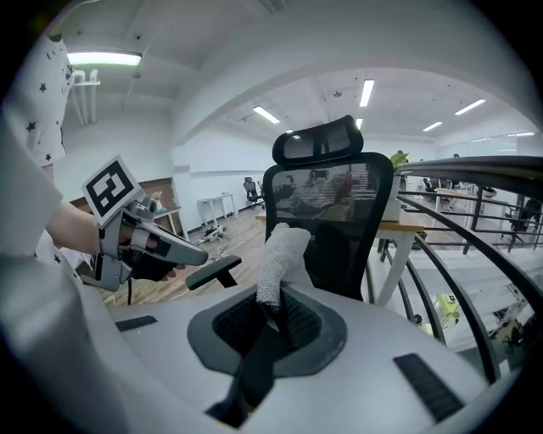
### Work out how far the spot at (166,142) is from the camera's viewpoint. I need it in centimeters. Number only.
209

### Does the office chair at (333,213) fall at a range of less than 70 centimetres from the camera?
yes

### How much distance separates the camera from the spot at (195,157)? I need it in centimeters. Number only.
279

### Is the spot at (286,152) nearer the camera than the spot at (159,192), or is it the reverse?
spot at (286,152)

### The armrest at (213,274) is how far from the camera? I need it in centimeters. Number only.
44

